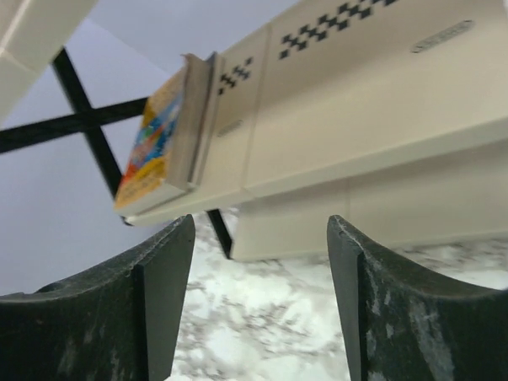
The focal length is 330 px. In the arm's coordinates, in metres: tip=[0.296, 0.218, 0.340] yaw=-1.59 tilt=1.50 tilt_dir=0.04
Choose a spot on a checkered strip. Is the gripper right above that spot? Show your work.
Checkered strip: pixel (360, 9)
Going straight down, the gripper lands at: (358, 276)
Gap right in the image ≈ 0.050 m
Gap up in the image ≈ 0.246 m
Image right, in the arm's axes = (cos(yaw), sin(yaw)) = (cos(-1.59), sin(-1.59)) = (-0.019, -1.000)
Image up, in the arm's axes = (-sin(yaw), cos(yaw)) = (1.000, -0.019)
Move = gap right * image right + gap up * image up = 0.050 * (-0.019, -1.000) + 0.246 * (1.000, -0.019) = (0.245, -0.055) m
Target = tip + move = (0.296, 0.218) + (0.245, -0.055) = (0.541, 0.163) m
Length of the move = sqrt(0.245^2 + (-0.055)^2) = 0.251 m
Lined up (within 0.02 m)? 0.251 >= 0.02, so no
